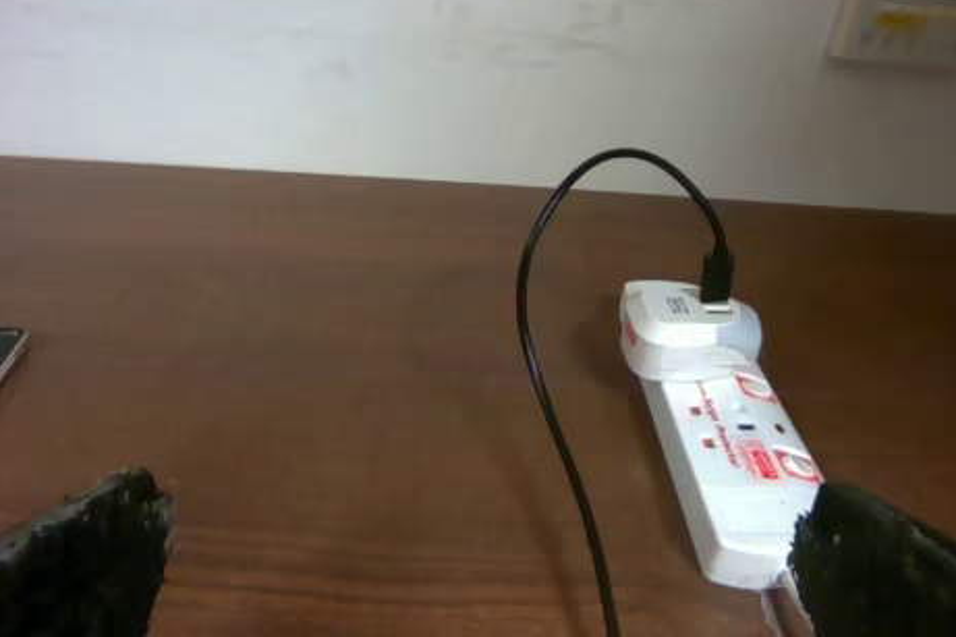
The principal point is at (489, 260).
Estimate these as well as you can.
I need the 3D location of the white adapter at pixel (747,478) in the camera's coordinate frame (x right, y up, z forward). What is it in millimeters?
(114, -96, 296)
